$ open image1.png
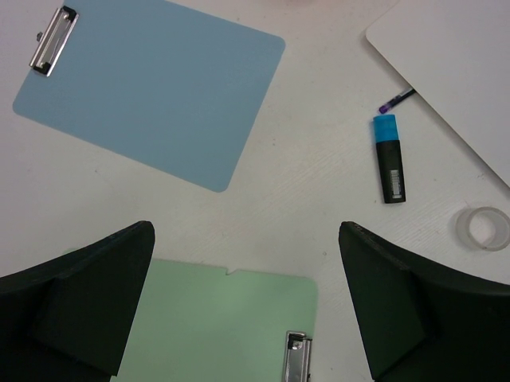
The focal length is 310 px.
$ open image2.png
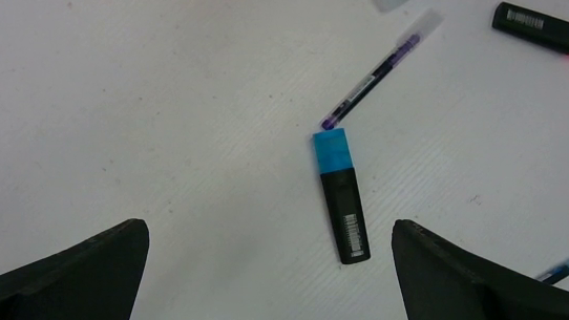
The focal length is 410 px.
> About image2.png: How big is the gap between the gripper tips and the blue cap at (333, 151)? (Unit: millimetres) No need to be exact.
Distance from the fingertips to the blue cap at (333, 151): 176 millimeters.
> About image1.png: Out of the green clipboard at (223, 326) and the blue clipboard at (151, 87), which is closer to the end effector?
Of the green clipboard at (223, 326) and the blue clipboard at (151, 87), the fingers are closer to the green clipboard.
